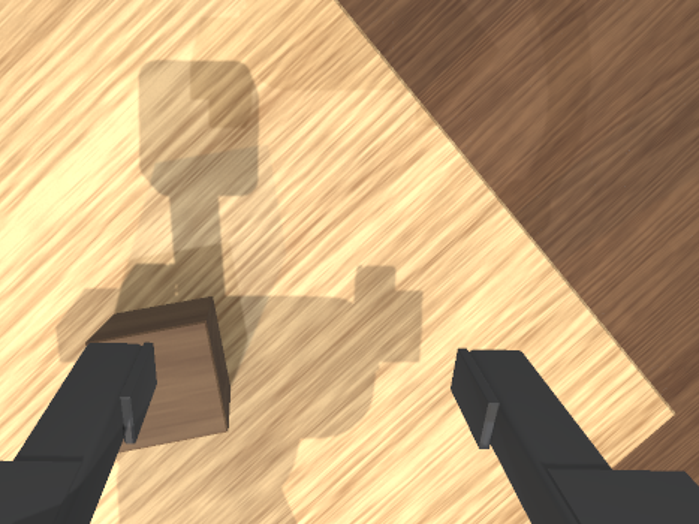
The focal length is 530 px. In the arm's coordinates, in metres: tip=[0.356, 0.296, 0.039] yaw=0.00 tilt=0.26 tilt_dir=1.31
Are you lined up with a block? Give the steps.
Block: at (178, 369)
Going straight down, the gripper lands at: (273, 274)
Error right in the image: about -0.040 m
Error up in the image: about -0.031 m
Image right, in the arm's axes = (cos(yaw), sin(yaw)) = (cos(0.00), sin(0.00)) = (1.000, 0.000)
Image up, in the arm's axes = (-sin(yaw), cos(yaw)) = (0.000, 1.000)
Move = error right * image right + error up * image up = -0.040 * (1.000, 0.000) + (-0.031) * (0.000, 1.000) = (-0.040, -0.031) m
Goal = tip + move = (0.356, 0.296) + (-0.040, -0.031) = (0.316, 0.265) m
Length of the move = sqrt((-0.040)^2 + (-0.031)^2) = 0.051 m
Lined up (within 0.02 m)? 0.051 >= 0.02, so no
